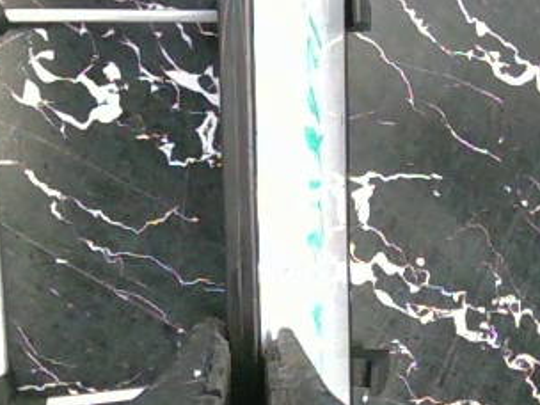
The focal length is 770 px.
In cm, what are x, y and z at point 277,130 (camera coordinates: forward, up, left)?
(14.8, 1.4, -0.2)

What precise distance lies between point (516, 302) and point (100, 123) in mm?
237

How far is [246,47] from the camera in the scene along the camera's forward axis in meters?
0.133

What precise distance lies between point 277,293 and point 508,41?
0.304 m

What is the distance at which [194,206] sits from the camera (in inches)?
12.96

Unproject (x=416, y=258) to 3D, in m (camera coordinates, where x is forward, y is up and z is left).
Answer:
(0.380, -0.028, -0.072)

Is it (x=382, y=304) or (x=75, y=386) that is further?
(x=382, y=304)

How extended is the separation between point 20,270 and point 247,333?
19.2 centimetres

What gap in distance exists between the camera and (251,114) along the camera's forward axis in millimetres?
134

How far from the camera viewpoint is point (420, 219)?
380 mm

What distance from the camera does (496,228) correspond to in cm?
40.2

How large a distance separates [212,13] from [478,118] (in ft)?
0.496

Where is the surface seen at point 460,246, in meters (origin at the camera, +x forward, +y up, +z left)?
(0.392, -0.022, -0.097)

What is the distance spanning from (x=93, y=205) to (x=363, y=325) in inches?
5.56

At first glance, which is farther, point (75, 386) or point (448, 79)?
point (448, 79)

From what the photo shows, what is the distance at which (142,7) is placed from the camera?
31.9 centimetres

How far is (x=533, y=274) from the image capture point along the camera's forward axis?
41.3 centimetres

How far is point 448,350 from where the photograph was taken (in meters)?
0.388

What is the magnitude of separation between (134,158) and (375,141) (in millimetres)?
118

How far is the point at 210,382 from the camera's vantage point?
0.348 feet
